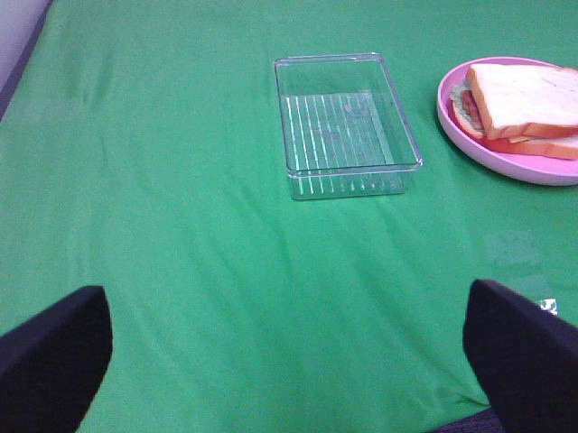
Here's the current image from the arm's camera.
fingertips to the round pink plate at (540, 170): 42.1 cm.
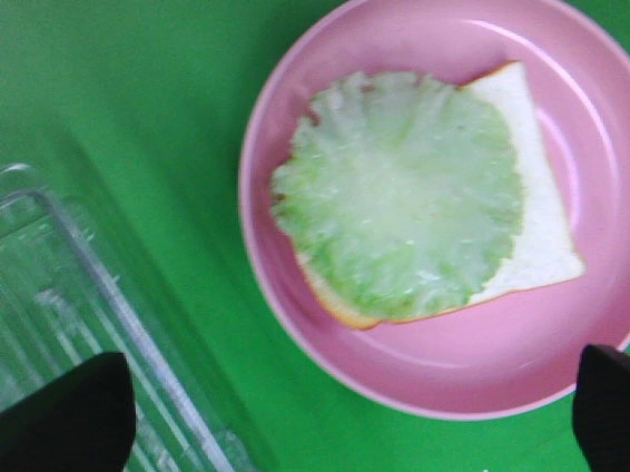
fingertips to the round pink plate at (495, 359): 18.3 cm.
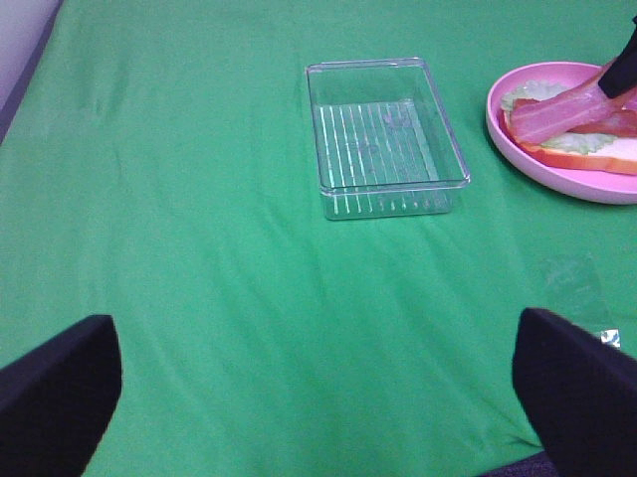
fingertips to the round pink plate at (593, 186): 41.9 cm.
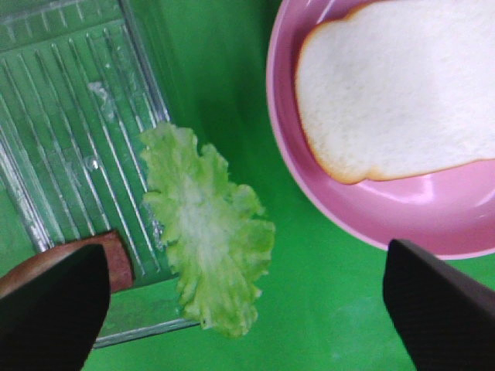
fingertips to the round pink plate at (442, 210): 17.7 cm.
